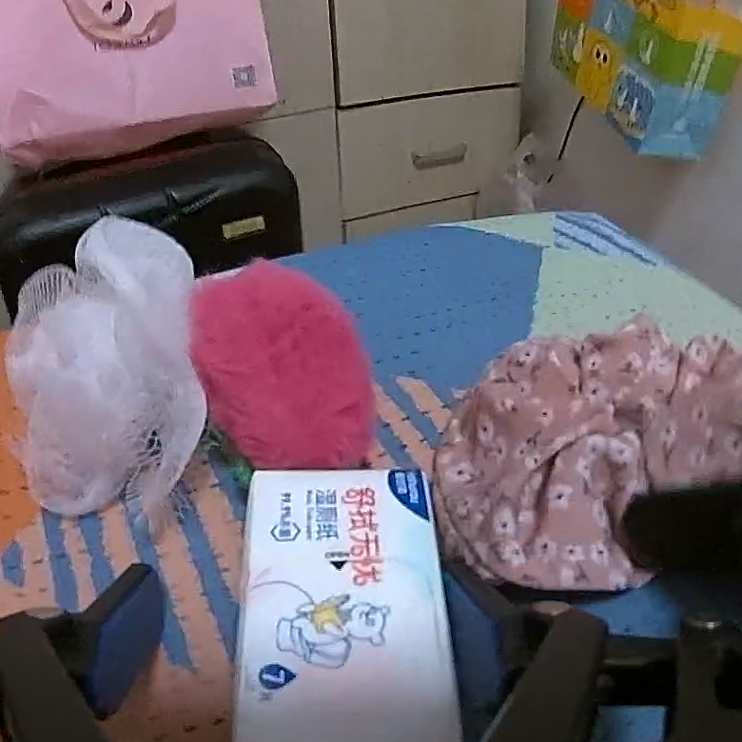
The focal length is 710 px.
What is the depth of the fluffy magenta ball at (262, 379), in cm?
18.3
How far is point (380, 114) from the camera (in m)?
0.98
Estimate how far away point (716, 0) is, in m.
0.58
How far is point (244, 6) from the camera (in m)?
0.69
